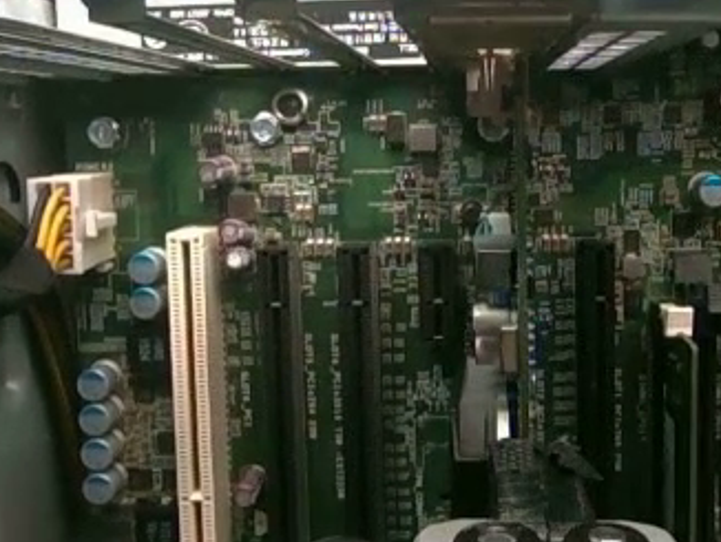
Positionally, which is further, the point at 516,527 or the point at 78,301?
the point at 78,301

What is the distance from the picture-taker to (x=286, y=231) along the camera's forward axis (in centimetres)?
23.2

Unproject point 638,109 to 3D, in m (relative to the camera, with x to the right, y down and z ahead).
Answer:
(0.072, -0.042, 0.215)

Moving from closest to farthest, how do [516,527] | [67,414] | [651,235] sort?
[516,527], [651,235], [67,414]

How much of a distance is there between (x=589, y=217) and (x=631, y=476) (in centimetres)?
7.0

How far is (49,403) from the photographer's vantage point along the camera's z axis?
243 mm

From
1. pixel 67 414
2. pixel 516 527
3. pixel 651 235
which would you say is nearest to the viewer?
pixel 516 527

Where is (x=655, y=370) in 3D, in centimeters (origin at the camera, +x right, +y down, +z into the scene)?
(7.7, 2.6, 22.1)

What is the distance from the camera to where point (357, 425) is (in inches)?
9.30

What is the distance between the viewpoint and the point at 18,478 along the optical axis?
0.231 m

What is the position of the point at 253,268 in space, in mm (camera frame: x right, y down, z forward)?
(-26, -1, 230)

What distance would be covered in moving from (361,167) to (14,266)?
8.3 cm

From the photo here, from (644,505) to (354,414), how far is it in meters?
0.081

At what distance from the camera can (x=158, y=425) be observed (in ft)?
0.801

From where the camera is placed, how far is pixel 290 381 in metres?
0.235

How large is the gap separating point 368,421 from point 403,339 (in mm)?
23

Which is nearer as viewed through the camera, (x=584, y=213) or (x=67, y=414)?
(x=584, y=213)

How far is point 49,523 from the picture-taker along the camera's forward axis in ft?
0.804

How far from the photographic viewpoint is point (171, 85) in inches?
9.04

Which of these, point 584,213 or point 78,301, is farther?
point 78,301

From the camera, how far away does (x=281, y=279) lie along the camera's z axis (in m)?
0.228

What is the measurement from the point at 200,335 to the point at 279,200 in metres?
0.039

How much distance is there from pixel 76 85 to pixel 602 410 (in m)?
0.160
